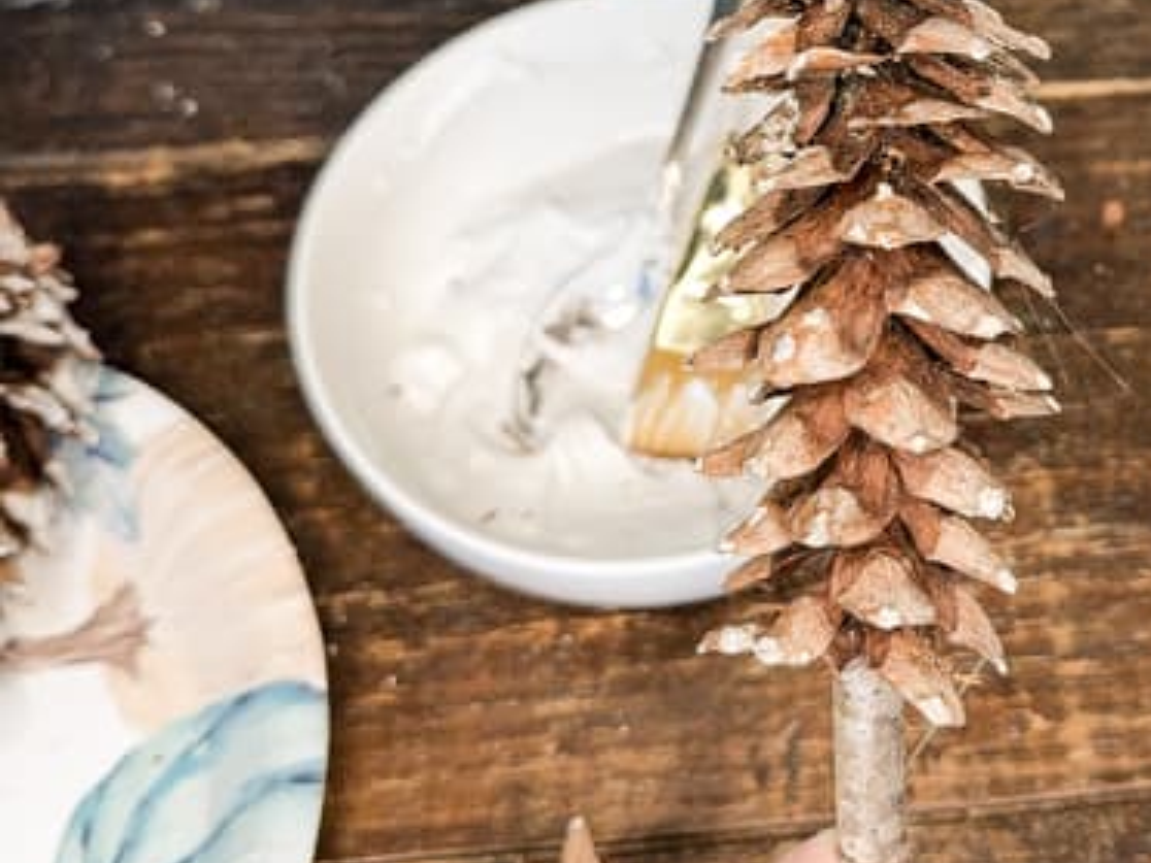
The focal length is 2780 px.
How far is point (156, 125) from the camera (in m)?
0.576
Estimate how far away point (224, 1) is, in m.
0.597
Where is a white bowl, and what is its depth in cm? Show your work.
Pixel: (478, 286)
Edges: (502, 20), (515, 589)
Size in the image = sqrt((515 - 502)^2 + (589 - 20)^2) = 569 px
Real size: about 11.1 cm
Depth = focal length * real size / size in the image = 2780 * 11.1 / 569 = 54.2 cm
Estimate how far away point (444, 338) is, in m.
0.542
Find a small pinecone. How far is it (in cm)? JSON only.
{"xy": [880, 289], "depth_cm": 40.2}
